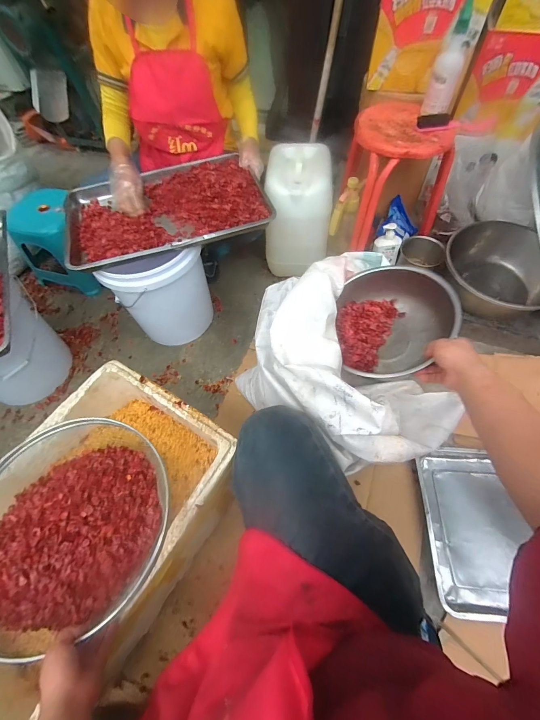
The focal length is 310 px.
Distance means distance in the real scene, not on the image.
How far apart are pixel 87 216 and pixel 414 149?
0.997 m

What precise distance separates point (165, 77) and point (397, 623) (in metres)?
1.350

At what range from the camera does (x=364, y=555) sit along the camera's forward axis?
412 millimetres

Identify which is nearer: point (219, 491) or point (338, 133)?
point (219, 491)

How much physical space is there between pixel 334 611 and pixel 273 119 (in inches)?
97.80

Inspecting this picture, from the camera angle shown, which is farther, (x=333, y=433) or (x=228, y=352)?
(x=228, y=352)

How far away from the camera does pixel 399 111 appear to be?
96.4cm

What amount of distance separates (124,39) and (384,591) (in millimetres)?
1434

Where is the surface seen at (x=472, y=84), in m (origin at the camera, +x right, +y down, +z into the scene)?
(0.708, -0.963, 1.090)

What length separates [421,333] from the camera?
66.9 cm

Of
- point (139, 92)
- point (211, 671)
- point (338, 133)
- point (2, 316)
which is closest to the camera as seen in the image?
point (211, 671)

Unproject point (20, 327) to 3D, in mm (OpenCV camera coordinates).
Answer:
(-737, -97, 921)

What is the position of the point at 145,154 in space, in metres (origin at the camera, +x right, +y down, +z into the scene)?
(-0.447, -0.740, 1.122)

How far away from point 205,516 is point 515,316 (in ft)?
3.891

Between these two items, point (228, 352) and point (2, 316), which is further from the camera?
point (228, 352)

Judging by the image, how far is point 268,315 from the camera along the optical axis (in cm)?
70.1

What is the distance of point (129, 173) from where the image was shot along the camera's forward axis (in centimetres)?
93.5

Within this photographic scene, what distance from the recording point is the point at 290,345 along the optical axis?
0.583m

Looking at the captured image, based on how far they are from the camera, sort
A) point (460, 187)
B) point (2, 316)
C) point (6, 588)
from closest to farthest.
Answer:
point (6, 588)
point (2, 316)
point (460, 187)

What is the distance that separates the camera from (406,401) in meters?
0.609

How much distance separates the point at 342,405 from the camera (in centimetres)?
49.8

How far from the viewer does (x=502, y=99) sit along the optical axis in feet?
3.576

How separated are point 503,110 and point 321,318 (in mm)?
1215
